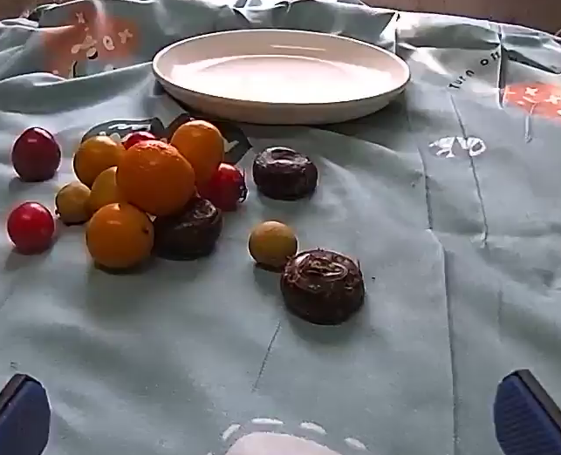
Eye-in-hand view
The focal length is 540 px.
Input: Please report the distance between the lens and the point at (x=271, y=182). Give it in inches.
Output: I'd estimate 14.2 in.
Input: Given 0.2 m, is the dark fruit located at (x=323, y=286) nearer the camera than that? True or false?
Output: false
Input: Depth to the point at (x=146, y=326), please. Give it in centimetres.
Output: Looks like 26.0 cm.
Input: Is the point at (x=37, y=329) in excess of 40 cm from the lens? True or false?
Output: false
